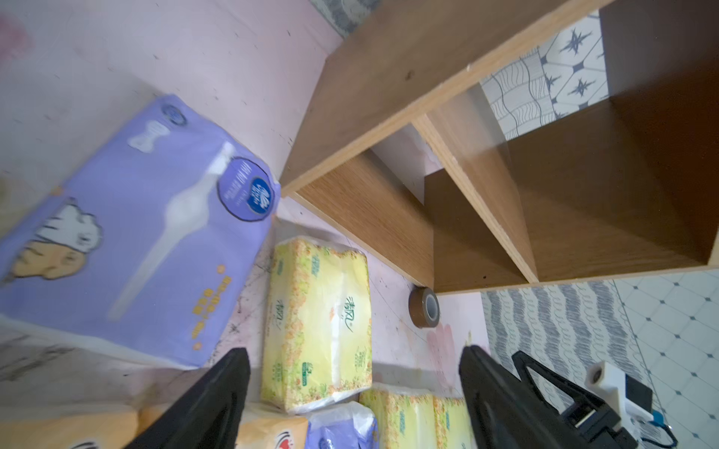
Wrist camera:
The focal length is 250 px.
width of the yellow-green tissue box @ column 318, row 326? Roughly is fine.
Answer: 4 inches, roughly.
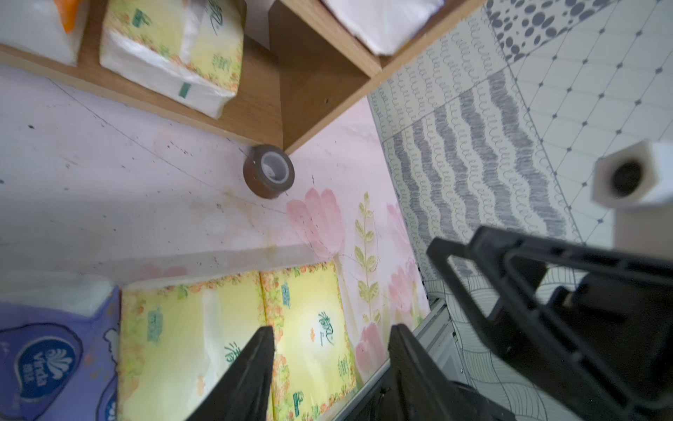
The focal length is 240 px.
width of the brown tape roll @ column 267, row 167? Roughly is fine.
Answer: 2 inches, roughly.
